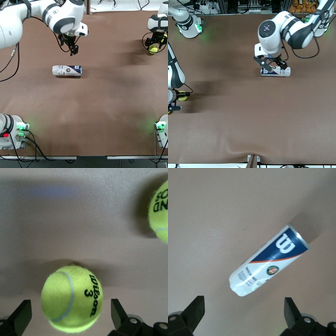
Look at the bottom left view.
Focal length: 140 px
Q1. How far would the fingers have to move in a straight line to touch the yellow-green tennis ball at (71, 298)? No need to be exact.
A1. Estimated at 5 cm.

